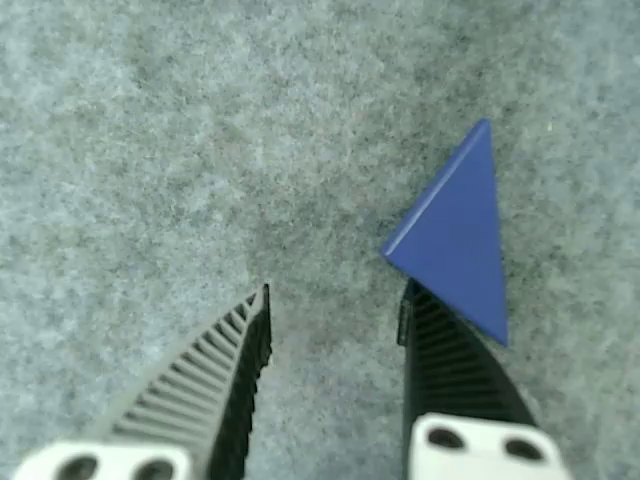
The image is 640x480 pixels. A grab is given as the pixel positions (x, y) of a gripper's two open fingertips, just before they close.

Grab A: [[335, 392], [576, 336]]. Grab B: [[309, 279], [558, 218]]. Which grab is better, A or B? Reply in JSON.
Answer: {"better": "B", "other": "slips"}

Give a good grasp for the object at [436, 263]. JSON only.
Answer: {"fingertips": [[413, 344], [506, 80]]}

